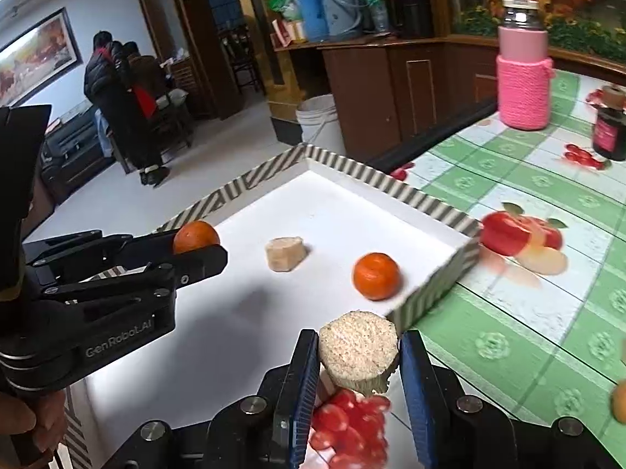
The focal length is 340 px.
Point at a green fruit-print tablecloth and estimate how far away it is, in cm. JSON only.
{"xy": [543, 305], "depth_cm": 21.7}
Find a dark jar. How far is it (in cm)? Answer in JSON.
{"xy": [610, 133], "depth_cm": 31.2}
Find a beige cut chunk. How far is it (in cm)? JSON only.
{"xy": [358, 351], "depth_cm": 11.1}
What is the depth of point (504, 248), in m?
0.26
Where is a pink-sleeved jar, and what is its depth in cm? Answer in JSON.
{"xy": [523, 81], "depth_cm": 35.7}
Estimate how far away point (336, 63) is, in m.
1.43
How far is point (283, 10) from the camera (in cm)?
144.9
